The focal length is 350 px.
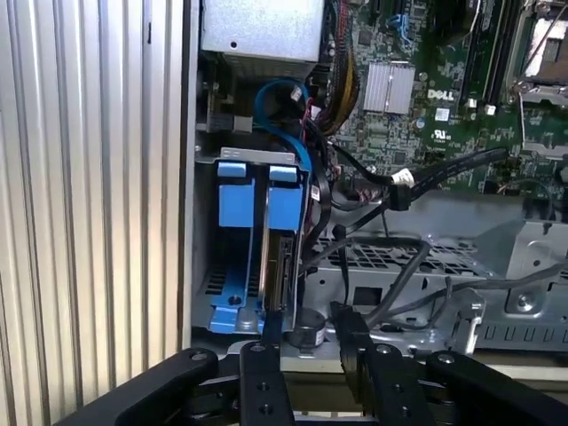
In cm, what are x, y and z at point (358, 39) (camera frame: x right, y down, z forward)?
(6.8, -16.2, 31.8)

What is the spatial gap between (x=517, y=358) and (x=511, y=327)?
0.106ft

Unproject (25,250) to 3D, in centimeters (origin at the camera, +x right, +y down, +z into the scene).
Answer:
(-27.4, 3.6, 36.7)

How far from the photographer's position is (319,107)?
0.993ft

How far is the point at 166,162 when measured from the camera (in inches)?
13.96

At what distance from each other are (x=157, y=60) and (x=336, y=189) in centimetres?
21.4

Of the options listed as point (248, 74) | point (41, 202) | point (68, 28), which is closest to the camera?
point (248, 74)

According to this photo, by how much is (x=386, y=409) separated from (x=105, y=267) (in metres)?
0.37

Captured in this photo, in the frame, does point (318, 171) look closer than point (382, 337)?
Yes

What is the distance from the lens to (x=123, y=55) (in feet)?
1.08

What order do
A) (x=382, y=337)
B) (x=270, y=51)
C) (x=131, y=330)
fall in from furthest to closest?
(x=131, y=330) → (x=382, y=337) → (x=270, y=51)

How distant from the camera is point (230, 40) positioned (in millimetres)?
182

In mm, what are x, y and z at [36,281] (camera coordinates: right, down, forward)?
(-270, 71, 378)

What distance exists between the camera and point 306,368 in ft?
0.76

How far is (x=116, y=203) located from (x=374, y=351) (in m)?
0.33

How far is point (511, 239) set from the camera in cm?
29.9

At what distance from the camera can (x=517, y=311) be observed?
309mm

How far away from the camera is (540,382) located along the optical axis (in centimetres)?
24.7

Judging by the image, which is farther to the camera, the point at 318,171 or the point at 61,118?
the point at 61,118

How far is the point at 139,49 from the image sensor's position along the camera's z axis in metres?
0.33

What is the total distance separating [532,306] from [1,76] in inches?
20.89

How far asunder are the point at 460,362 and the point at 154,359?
389 mm

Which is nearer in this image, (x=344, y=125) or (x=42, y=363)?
(x=344, y=125)
